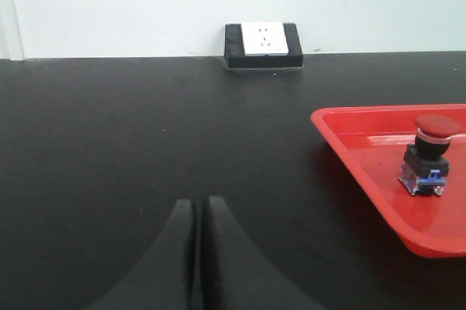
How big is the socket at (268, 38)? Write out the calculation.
Actual size ≈ 8.5 cm
Endpoints: (243, 38), (285, 38)
Apparent size = 285 − 243 = 42 px
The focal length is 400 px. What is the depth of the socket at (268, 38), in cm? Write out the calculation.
Distance = focal length × actual size / apparent size = 400 × 8.5 / 42 = 81.0 cm
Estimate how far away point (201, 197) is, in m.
0.40
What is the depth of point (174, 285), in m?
0.07
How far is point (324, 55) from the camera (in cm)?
85.6
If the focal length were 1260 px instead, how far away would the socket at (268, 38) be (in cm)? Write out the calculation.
Distance = focal length × actual size / apparent size = 1260 × 8.5 / 42 = 255.0 cm
